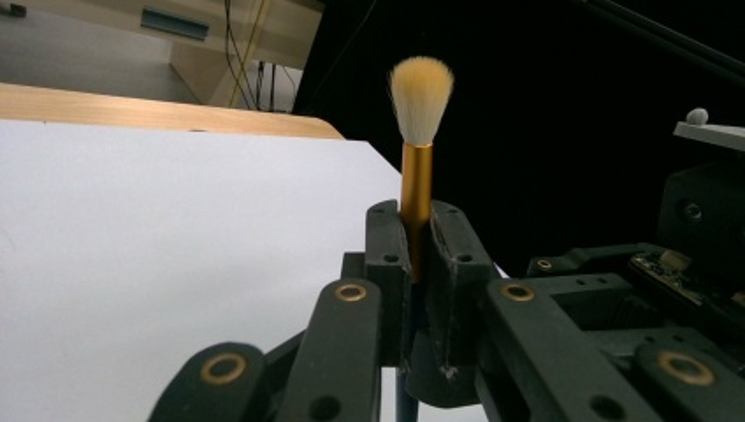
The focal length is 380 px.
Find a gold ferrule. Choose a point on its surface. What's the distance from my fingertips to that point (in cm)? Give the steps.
Where the fingertips would meet: at (405, 236), depth ≈ 11.4 cm
Gold ferrule: at (417, 153), depth ≈ 9.5 cm
Forward = object depth - fingertip depth = 9.5 - 11.4 = -1.9 cm
Right of the fingertips ≈ 0.1 cm
Down from the fingertips ≈ -2.2 cm
Total distance = √(forward² + right² + down²) = √((-1.9)² + 0.1² + (-2.2)²) = 2.9 cm
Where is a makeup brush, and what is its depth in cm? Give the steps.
Location: (420, 74)
Opposite edges: (421, 57), (421, 264)
Size in pixels = 264 - 57 = 207 px
Actual size ≈ 5.1 cm
Depth = focal length · actual size / size in pixels = 380 · 5.1 / 207 = 9.4 cm
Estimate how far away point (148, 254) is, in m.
0.259
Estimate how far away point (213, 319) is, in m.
0.244
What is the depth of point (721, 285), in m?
0.130
